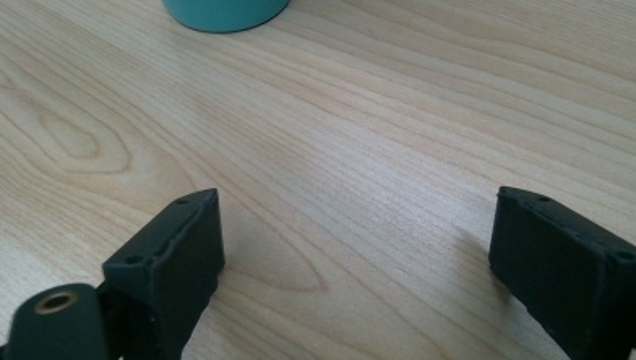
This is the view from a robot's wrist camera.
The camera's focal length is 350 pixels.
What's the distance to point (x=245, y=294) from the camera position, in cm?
Roughly 11.0 cm from the viewpoint.
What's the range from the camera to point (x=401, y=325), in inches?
Approximately 4.1 in.
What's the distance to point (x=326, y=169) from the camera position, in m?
I'd estimate 0.131 m.
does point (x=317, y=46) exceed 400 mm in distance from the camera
No.
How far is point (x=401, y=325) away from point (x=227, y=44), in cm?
14.0 cm
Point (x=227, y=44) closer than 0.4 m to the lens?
Yes.
